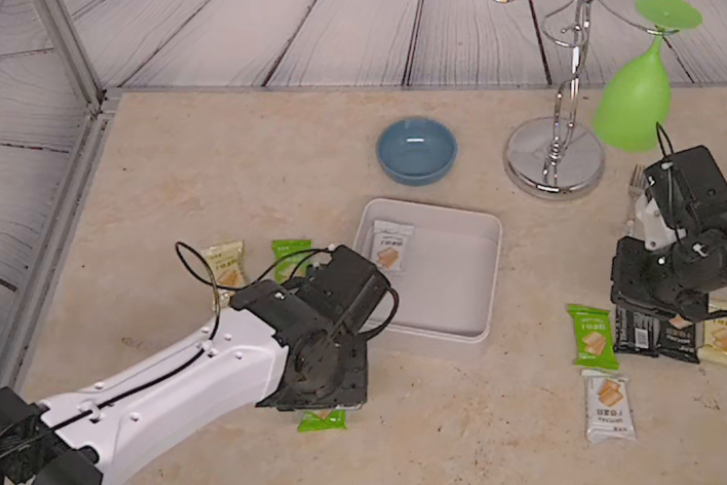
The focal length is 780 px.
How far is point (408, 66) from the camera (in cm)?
124.6
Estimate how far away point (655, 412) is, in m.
0.90
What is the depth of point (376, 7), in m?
1.16
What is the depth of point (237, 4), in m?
1.15
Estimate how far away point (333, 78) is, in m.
1.27
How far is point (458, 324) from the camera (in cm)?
93.9
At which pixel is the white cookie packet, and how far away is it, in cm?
(610, 413), 88.2 cm
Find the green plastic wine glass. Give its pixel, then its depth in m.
(632, 101), 0.898 m
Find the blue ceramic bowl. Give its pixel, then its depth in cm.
(414, 152), 114.2 cm
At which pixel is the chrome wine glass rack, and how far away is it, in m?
(557, 157), 1.126 m
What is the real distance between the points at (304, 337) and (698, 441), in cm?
52.7
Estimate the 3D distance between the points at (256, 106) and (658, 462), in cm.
76.3
